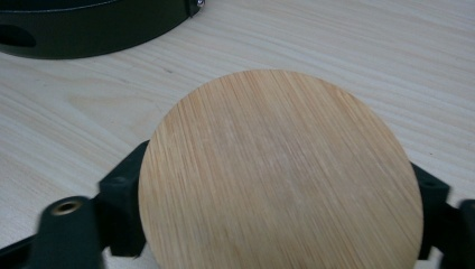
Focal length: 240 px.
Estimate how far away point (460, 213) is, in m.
0.065
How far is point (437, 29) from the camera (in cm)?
23.9
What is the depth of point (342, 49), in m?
0.219
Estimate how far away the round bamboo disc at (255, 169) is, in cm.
6.8
